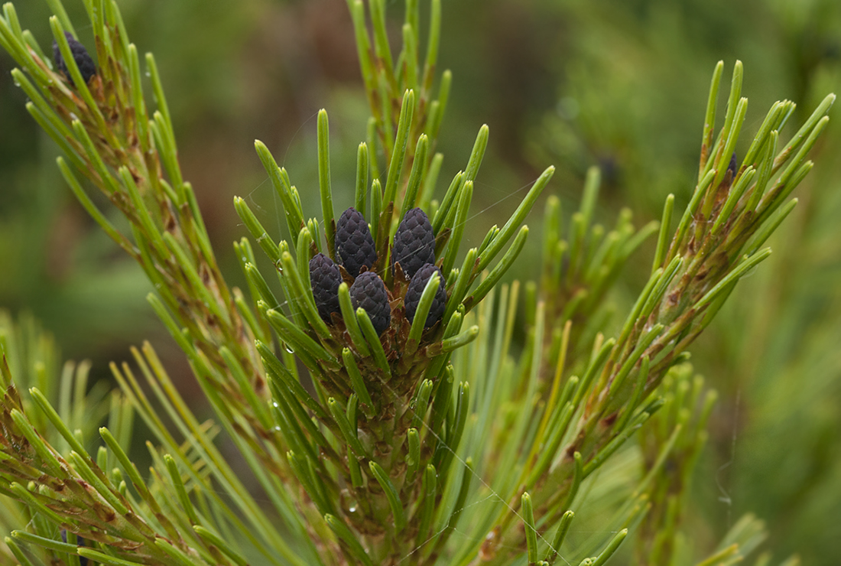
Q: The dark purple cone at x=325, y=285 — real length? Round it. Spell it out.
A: one centimetre
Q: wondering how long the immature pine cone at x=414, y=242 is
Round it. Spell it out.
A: one centimetre
